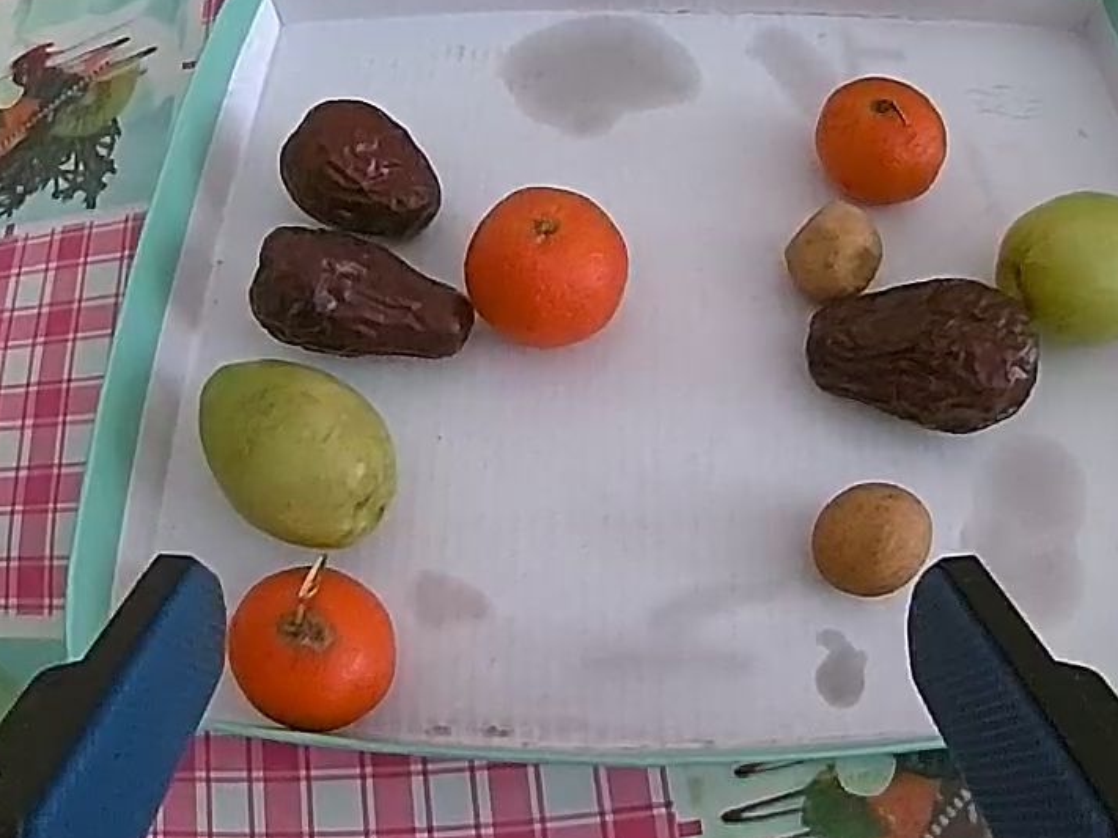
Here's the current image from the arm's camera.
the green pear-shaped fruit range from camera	19.9 cm
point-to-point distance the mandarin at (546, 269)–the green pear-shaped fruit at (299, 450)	7.0 cm
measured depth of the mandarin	22.5 cm
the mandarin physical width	4.0 cm
